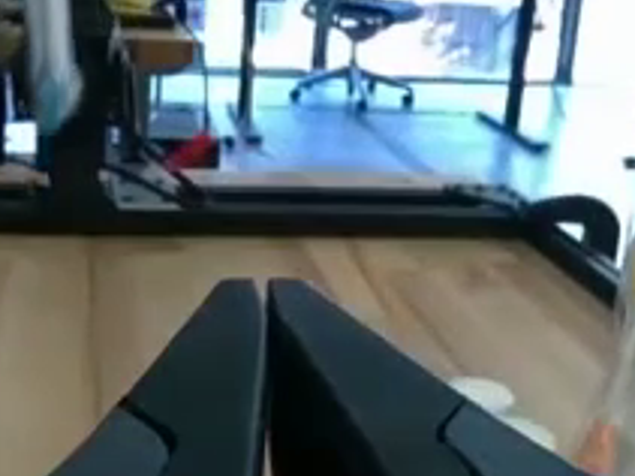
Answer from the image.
* **viewer distance to point (x=573, y=13) (millimetres):** 4922
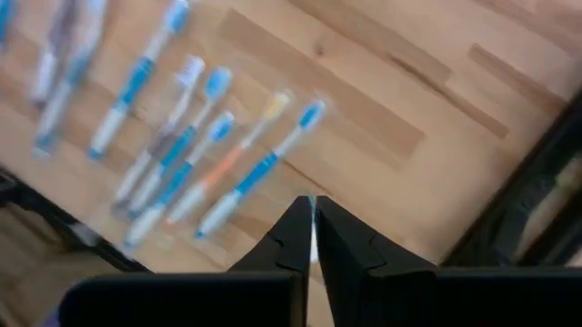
* **viewer distance to point (x=248, y=22) (millimetres):** 278
